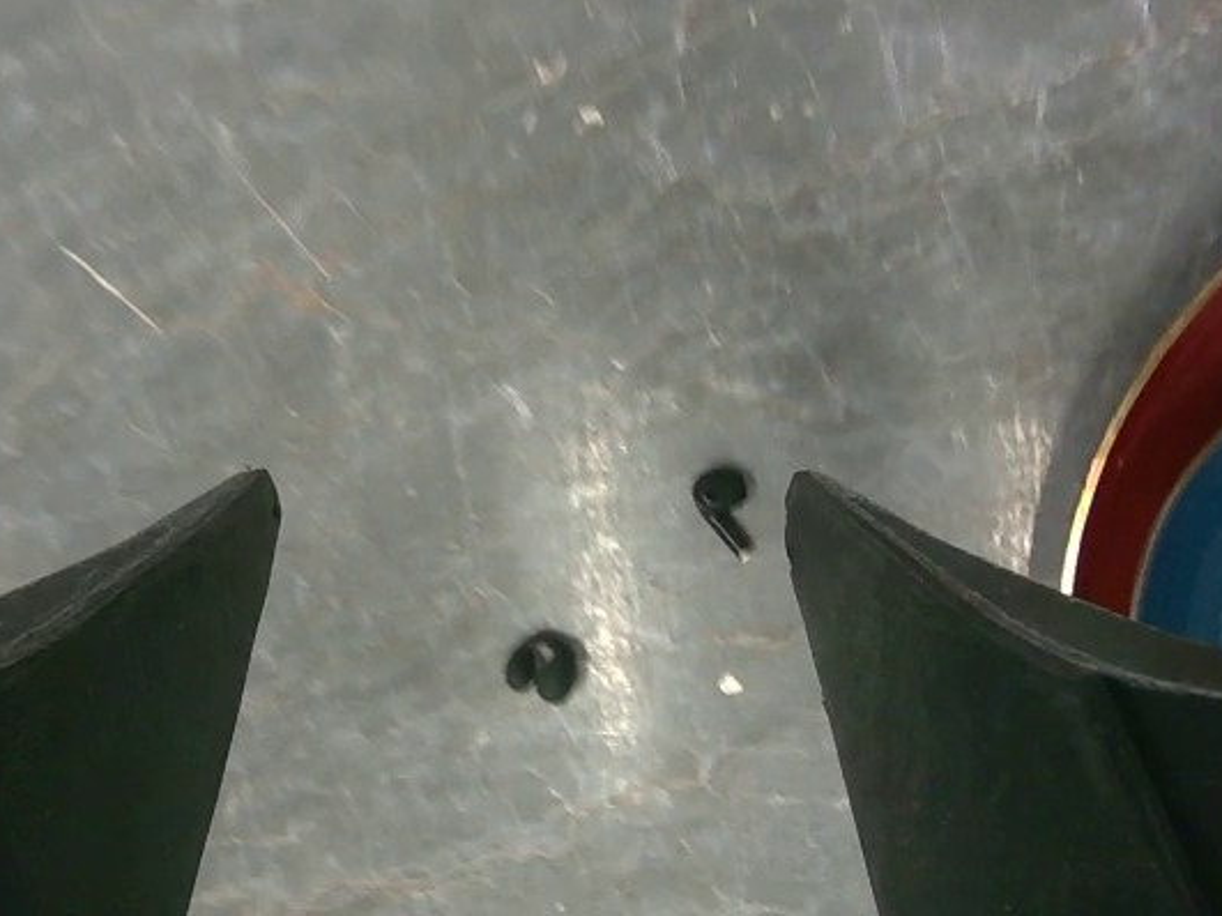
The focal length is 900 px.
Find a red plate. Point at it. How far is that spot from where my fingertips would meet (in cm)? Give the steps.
Where the fingertips would meet: pixel (529, 491), depth ≈ 14.9 cm
Red plate: pixel (1218, 362), depth ≈ 23.7 cm
Forward = object depth - fingertip depth = 23.7 - 14.9 = 8.8 cm
Right of the fingertips ≈ 18.2 cm
Down from the fingertips ≈ -2.1 cm
Distance = √(forward² + right² + down²) = √(8.8² + 18.2² + (-2.1)²) = 20.3 cm
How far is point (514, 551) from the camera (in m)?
0.334
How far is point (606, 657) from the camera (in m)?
0.321
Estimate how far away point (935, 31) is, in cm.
28.0
